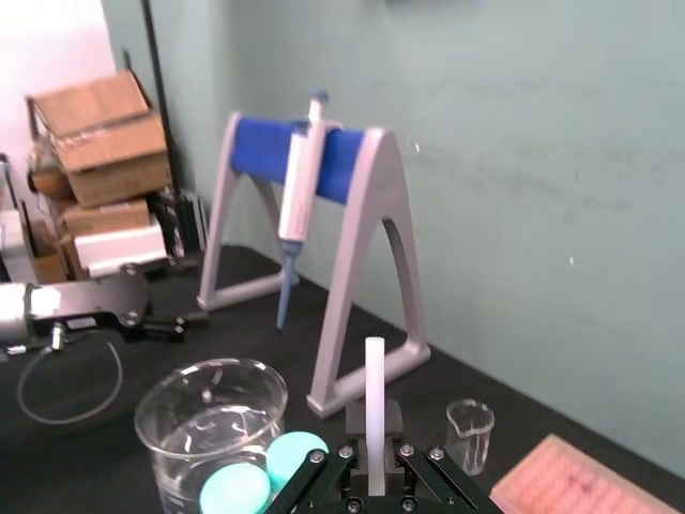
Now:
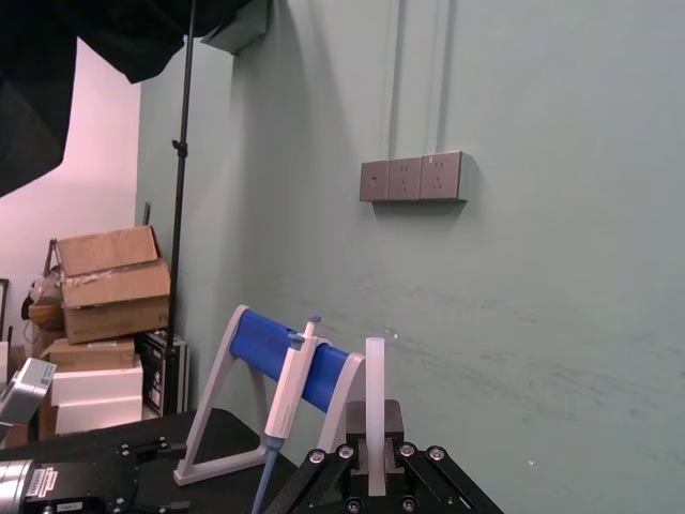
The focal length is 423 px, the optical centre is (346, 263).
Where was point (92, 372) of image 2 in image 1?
[112, 234]
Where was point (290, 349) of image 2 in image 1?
[295, 136]
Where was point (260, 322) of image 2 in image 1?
[259, 126]
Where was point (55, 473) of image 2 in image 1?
[57, 293]
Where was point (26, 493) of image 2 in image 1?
[29, 311]
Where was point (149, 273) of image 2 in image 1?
[143, 127]
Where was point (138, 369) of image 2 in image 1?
[156, 227]
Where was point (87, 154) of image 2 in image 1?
out of view
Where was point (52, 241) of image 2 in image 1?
[30, 100]
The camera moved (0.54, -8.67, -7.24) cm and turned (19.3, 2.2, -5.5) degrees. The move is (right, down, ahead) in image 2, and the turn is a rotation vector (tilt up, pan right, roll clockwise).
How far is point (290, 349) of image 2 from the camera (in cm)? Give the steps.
In image 1: (295, 136)
Lens distortion: small
With the camera's turn undone = (295, 136) rotated by (-19.3, -2.2, 5.5) degrees = (286, 277)
Disparity in y = 277 - 349 = -72 px
Pixels from centre = 277 - 263 = 14 px
Depth = (focal length * move down - pixels from centre * move ahead) / disparity = (423 * (-8.67) - 14 * (-7.24)) / (-72) = (-3667.41 - (-101.36)) / (-72) = -3566.05 / (-72) = 49.5 cm
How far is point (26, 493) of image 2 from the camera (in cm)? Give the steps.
In image 1: (29, 311)
Lens distortion: small
With the camera's turn undone = (29, 311) rotated by (-19.3, -2.2, 5.5) degrees = (-39, 434)
Disparity in x = -39 - 26 = -65 px
Pixels from centre = -39 - 346 = -385 px
Depth = (focal length * move right - pixels from centre * move ahead) / disparity = (423 * 0.54 - (-385) * (-7.24)) / (-65) = (228.42 - 2787.4) / (-65) = -2558.98 / (-65) = 39.4 cm
